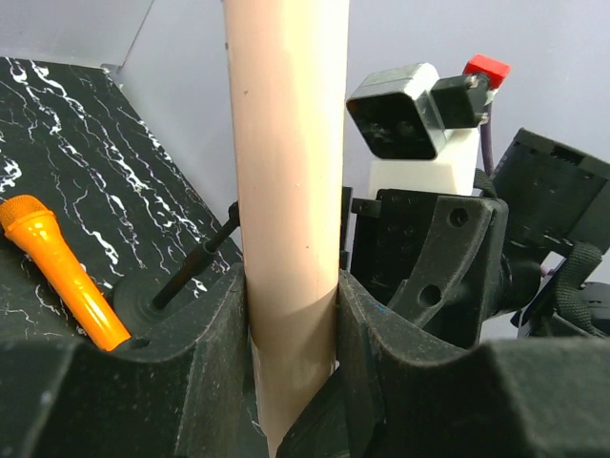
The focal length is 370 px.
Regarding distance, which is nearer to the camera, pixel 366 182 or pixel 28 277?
pixel 28 277

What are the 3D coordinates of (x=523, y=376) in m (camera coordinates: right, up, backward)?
(0.020, -0.013, -0.033)

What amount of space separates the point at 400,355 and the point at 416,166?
0.135 meters

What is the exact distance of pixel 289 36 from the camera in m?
0.091

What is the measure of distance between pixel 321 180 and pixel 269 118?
0.022 m

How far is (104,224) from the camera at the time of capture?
19.59 inches

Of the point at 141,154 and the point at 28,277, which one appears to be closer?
the point at 28,277

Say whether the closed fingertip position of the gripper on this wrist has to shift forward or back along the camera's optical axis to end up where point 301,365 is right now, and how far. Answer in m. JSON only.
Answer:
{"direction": "back", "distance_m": 0.025}

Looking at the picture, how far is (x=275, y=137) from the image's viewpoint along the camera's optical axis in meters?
0.100

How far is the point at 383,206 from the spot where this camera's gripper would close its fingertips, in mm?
66

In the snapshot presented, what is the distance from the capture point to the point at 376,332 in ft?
0.274

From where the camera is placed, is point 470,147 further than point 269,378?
Yes

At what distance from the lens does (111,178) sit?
552 mm

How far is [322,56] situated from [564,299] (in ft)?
0.620

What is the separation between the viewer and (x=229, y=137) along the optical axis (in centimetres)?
63.6

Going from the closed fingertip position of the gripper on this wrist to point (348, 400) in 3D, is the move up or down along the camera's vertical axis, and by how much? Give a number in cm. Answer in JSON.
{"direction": "down", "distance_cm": 3.0}

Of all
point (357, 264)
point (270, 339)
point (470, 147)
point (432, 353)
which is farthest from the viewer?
point (357, 264)

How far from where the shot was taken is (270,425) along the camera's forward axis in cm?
13.7

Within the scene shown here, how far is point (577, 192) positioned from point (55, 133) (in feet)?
2.004

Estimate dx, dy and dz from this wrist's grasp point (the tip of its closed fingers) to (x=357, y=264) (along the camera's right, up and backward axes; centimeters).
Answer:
(3.4, 0.1, -5.1)

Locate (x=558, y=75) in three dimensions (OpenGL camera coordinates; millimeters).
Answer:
(284, 170, -402)

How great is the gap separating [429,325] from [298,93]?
0.362 ft

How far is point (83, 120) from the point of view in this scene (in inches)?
22.81

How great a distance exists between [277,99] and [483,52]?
0.443 m

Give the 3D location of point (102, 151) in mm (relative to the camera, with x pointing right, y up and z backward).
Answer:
(-301, 124, -570)

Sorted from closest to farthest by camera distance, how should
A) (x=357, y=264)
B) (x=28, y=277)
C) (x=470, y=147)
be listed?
(x=470, y=147) < (x=357, y=264) < (x=28, y=277)

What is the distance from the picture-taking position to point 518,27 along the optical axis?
41.4 cm
